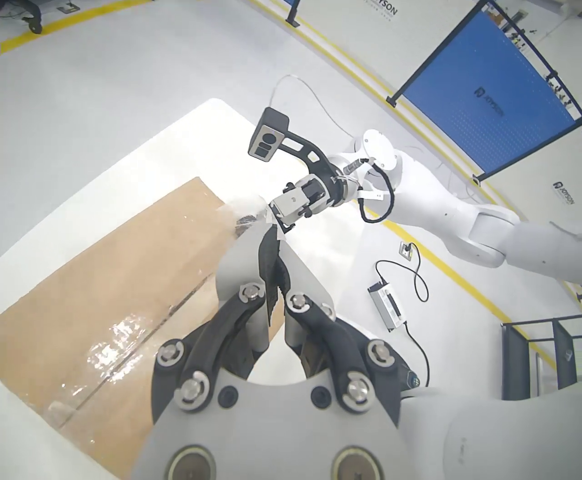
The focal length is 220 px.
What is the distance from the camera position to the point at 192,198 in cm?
30.8

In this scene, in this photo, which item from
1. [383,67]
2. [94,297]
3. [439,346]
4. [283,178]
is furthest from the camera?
[383,67]

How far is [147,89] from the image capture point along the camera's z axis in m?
1.245

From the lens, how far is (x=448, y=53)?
182.9cm

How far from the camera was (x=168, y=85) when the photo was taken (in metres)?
1.320

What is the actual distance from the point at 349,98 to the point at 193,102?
5.167ft

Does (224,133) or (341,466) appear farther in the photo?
(224,133)

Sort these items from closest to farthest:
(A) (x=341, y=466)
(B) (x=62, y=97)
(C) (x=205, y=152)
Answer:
1. (A) (x=341, y=466)
2. (C) (x=205, y=152)
3. (B) (x=62, y=97)

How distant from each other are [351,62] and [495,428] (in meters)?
3.013

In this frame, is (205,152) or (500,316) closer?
(205,152)

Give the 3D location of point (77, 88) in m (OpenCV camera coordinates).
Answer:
(-1.089, -0.844, 1.075)

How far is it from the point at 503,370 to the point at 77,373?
262.0 cm

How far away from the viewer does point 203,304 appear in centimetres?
26.7

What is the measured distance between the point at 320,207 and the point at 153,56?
5.962 ft

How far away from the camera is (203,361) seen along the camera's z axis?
65mm

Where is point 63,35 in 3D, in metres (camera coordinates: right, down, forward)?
(-1.326, -1.288, 1.141)

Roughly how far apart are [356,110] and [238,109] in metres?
1.262

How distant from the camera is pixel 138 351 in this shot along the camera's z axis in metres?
0.224

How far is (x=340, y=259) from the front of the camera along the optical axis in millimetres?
600

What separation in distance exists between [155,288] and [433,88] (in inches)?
119.09

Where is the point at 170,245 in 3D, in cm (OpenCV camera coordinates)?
(-13.6, 0.2, 27.3)

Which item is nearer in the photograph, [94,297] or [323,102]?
[94,297]

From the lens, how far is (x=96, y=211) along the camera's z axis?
15.29 inches
